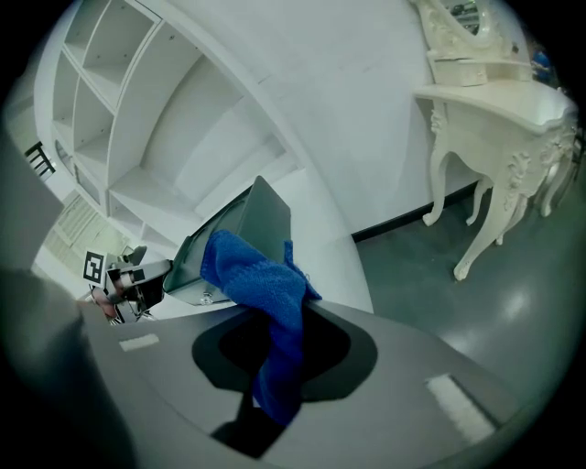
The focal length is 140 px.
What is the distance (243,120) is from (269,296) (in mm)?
590

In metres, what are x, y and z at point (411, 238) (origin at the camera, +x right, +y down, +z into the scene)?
(0.776, 0.046, 0.725)

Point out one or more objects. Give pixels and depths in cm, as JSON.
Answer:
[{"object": "cloth", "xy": [260, 280], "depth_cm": 8.6}]

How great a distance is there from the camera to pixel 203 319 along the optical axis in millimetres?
63

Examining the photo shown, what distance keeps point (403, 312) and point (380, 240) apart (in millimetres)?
472

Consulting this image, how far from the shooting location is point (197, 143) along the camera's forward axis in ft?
1.560

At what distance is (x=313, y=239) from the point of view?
180 millimetres

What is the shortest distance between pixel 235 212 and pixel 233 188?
1.621ft

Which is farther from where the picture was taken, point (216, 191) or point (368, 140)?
point (216, 191)

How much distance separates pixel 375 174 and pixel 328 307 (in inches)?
27.56

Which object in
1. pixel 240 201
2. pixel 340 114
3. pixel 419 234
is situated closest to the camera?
pixel 240 201

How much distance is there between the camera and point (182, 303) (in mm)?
289

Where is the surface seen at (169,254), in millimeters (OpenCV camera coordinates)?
(-799, 150, 740)

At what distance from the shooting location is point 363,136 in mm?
462

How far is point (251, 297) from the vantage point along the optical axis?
84 millimetres

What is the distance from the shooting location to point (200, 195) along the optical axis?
2.238 ft

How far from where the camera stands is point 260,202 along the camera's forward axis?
17.1cm

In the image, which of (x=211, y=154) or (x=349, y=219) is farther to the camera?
(x=349, y=219)
